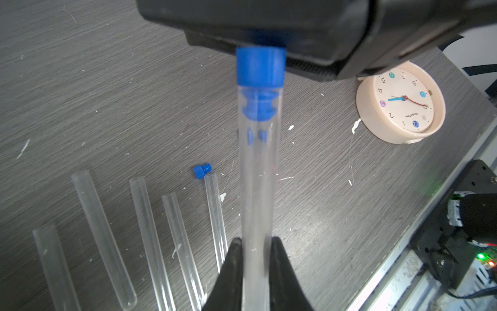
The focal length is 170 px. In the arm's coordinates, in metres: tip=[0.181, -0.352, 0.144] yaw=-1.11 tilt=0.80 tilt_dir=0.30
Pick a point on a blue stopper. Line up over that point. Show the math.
Blue stopper: at (201, 170)
Spot straight below the gripper: (251, 249)
Offset right in the picture ≈ -0.045 m
Offset up in the picture ≈ 0.066 m
Picture right, in the arm's axes = (cos(yaw), sin(yaw)) = (cos(-1.11), sin(-1.11)) = (0.445, -0.896)
Picture up, in the arm's axes = (-sin(yaw), cos(yaw)) = (0.896, 0.445)
Move = offset right × picture right + offset up × picture up = -0.045 × (0.445, -0.896) + 0.066 × (0.896, 0.445) = (0.039, 0.070) m
Goal = tip + move = (0.181, -0.352) + (0.039, 0.070) = (0.220, -0.282) m
Distance to move = √(0.039² + 0.070²) = 0.080 m
Already lined up (within 0.02 m)? 0.080 ≥ 0.02, so no
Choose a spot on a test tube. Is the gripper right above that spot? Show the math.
Test tube: at (81, 178)
Spot straight below the gripper: (251, 249)
Offset right in the picture ≈ -0.183 m
Offset up in the picture ≈ 0.054 m
Picture right, in the arm's axes = (cos(yaw), sin(yaw)) = (cos(-1.11), sin(-1.11)) = (0.445, -0.896)
Picture up, in the arm's axes = (-sin(yaw), cos(yaw)) = (0.896, 0.445)
Move = offset right × picture right + offset up × picture up = -0.183 × (0.445, -0.896) + 0.054 × (0.896, 0.445) = (-0.033, 0.188) m
Goal = tip + move = (0.181, -0.352) + (-0.033, 0.188) = (0.148, -0.164) m
Distance to move = √((-0.033)² + 0.188²) = 0.191 m
Lined up (within 0.02 m)? 0.191 ≥ 0.02, so no
